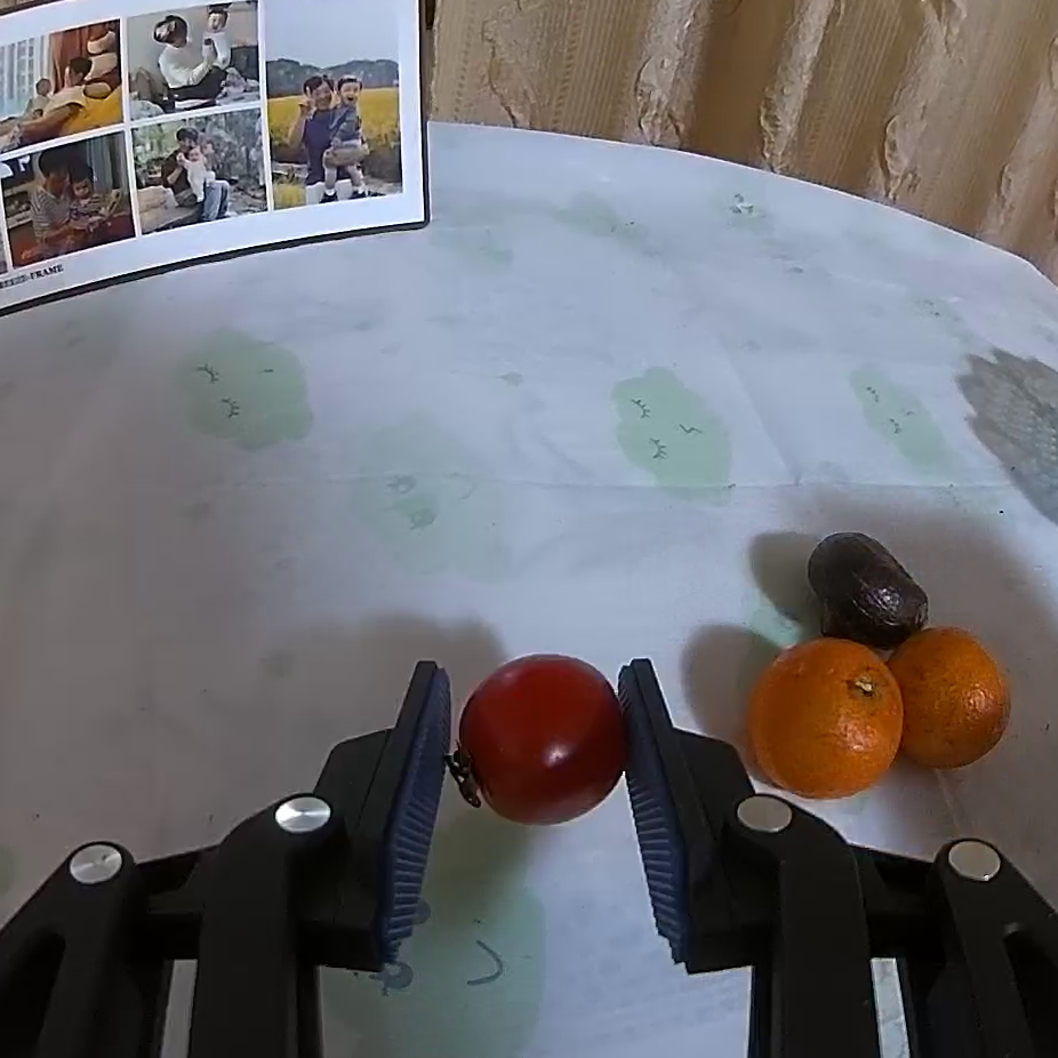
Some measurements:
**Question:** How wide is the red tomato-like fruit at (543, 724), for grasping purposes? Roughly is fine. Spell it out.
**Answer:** Twenty-six millimetres

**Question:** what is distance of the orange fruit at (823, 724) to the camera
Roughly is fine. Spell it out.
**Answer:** One hundred forty millimetres

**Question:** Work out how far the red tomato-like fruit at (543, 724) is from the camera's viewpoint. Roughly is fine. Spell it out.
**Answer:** One hundred six millimetres

